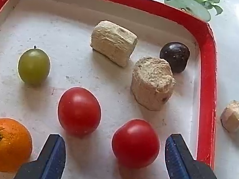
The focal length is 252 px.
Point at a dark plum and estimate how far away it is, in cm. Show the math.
Pixel: (174, 58)
Endpoints: (166, 43), (186, 67)
Span in pixels = √((186 − 166)² + (67 − 43)²) = 31 px
True span ≈ 2.7 cm
Distance = focal length × true span ÷ span in pixels = 252 × 2.7 ÷ 31 = 21.9 cm
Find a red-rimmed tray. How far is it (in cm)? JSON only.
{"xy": [209, 69], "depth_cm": 21.0}
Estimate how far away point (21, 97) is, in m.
0.185
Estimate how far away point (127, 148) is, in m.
0.154
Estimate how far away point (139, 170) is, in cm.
17.1
